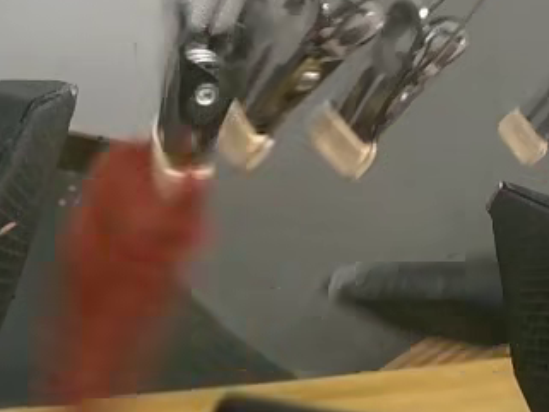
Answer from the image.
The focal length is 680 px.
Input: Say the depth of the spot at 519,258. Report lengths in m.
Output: That's 0.101 m.
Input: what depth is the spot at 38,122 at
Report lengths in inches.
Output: Maybe 3.1 in.
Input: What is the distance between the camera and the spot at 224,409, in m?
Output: About 0.059 m.
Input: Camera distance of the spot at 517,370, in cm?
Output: 10.1 cm, roughly.
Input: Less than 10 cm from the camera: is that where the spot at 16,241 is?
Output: yes
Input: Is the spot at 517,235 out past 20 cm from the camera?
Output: no
